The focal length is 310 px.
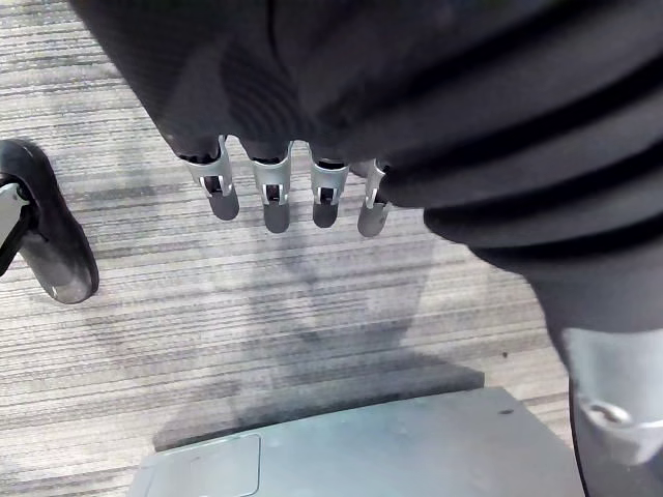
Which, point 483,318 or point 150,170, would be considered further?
point 483,318

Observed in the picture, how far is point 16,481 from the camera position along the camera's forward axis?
0.513 metres

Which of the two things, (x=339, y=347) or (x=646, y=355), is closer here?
(x=646, y=355)

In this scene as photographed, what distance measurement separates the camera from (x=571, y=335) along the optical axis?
7.6 centimetres

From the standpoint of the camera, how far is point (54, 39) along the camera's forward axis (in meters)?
0.329

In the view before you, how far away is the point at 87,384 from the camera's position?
0.483m

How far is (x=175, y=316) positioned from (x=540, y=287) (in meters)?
0.500

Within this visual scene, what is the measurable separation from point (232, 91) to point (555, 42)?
2.04 inches

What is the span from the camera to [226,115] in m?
0.067

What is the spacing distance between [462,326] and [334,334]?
0.708ft

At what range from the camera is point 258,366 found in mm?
502

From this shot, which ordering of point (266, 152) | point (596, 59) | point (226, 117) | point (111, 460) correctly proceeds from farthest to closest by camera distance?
point (111, 460) → point (266, 152) → point (226, 117) → point (596, 59)

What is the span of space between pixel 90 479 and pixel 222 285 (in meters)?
0.424

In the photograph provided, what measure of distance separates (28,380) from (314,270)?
18.18 inches

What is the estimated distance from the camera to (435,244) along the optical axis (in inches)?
18.85

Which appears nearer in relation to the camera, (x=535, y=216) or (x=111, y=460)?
(x=535, y=216)

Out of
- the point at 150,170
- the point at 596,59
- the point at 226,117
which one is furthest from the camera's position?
the point at 150,170

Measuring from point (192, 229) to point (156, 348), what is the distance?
0.647 feet

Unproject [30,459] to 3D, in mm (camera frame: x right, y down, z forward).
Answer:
(-507, 330, 505)

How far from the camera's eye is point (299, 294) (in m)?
0.482

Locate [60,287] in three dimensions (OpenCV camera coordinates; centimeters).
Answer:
(-37.0, 3.8, 41.7)

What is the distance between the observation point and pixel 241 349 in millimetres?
493

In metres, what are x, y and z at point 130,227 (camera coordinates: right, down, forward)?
(-0.278, -0.042, 0.418)
